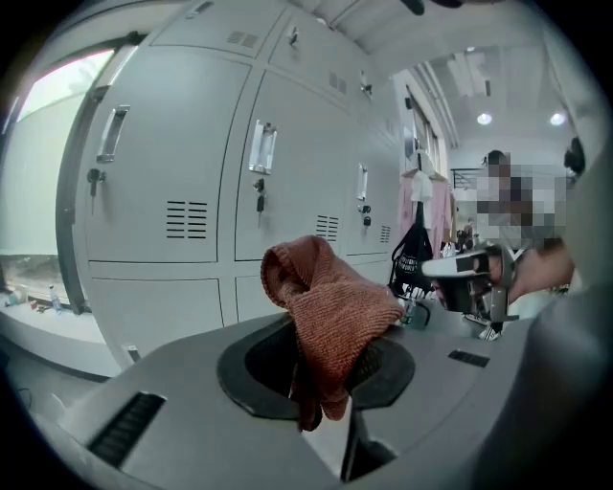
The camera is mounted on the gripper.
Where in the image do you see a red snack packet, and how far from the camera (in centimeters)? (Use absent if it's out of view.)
absent
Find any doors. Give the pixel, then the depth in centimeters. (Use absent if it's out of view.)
(183,182), 18.1 centimeters
